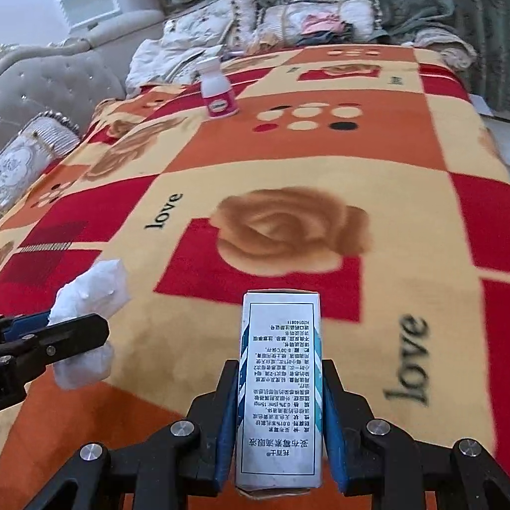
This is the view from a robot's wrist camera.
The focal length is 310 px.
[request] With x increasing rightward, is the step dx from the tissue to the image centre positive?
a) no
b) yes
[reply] b)
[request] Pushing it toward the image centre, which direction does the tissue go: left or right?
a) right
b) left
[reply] a)
